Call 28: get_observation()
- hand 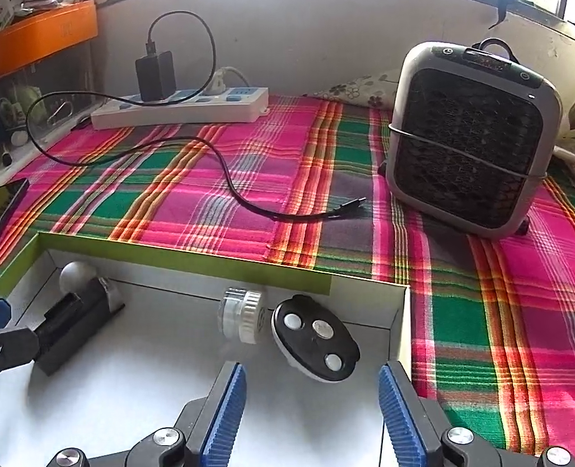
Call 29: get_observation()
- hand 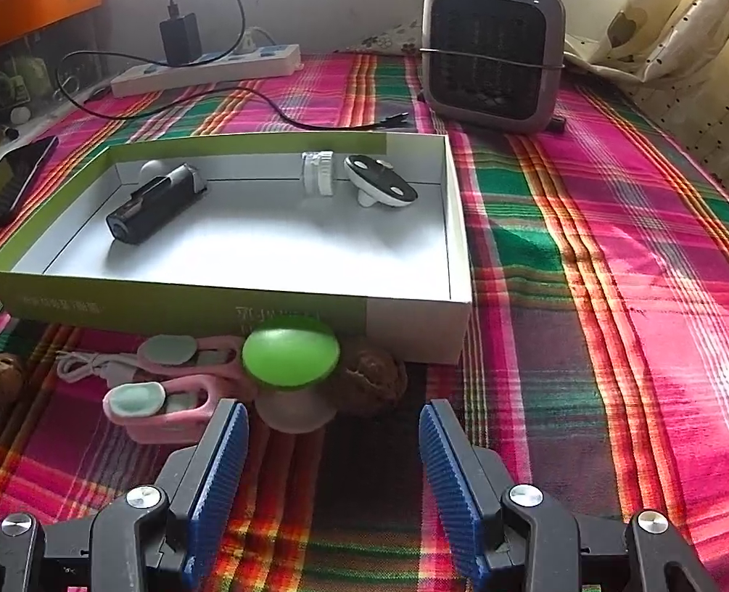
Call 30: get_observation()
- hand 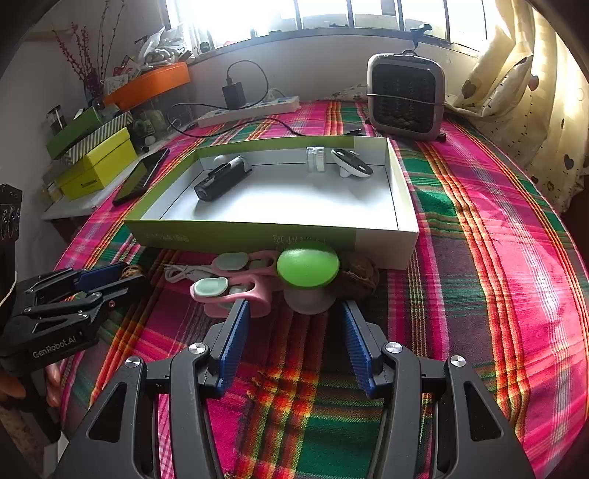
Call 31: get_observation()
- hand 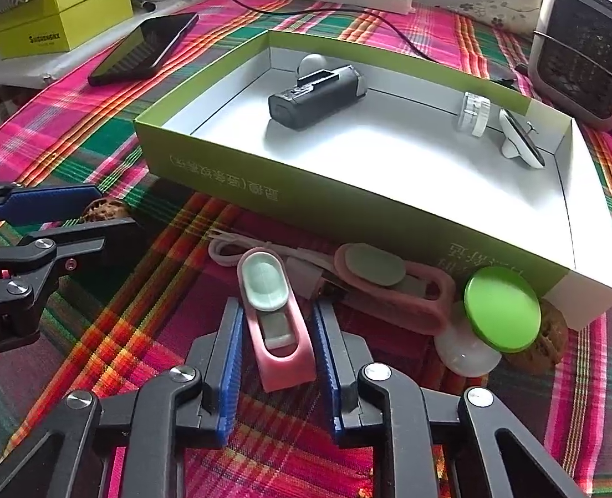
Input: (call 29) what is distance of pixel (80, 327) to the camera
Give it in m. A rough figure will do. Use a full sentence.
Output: The distance from the camera to pixel (80, 327) is 0.19 m.
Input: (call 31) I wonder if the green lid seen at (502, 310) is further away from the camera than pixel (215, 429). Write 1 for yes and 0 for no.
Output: 1
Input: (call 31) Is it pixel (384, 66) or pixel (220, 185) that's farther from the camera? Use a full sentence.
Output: Seen from the camera, of pixel (384, 66) and pixel (220, 185) the further one is pixel (384, 66).
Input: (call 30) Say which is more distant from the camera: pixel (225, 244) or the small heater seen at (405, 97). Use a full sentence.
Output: Given pixel (225, 244) and the small heater seen at (405, 97), the farther one from the lens is the small heater seen at (405, 97).
